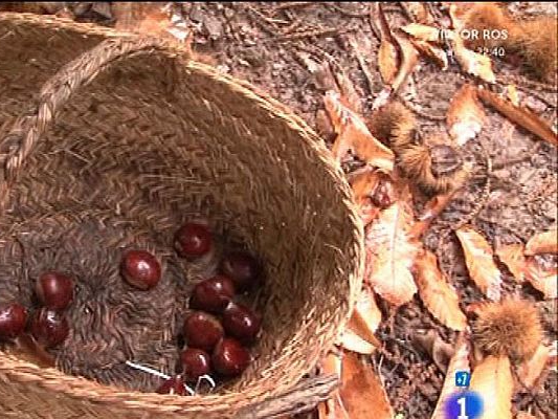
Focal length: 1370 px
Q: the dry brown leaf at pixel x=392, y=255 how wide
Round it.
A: About 4 centimetres.
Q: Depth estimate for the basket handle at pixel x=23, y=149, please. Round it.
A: Close to 82 centimetres.
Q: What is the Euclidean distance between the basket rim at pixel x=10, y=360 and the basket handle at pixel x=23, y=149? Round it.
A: Roughly 13 centimetres in a straight line.
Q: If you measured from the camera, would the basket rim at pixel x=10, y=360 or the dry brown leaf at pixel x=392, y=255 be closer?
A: Looks like the basket rim.
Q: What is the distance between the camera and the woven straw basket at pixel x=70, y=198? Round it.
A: Roughly 107 centimetres from the viewpoint.
